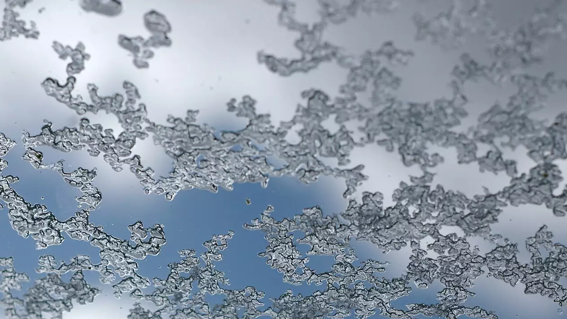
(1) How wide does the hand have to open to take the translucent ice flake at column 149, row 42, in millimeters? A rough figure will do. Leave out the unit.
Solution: 9
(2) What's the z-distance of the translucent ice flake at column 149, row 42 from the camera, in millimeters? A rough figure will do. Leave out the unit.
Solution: 152
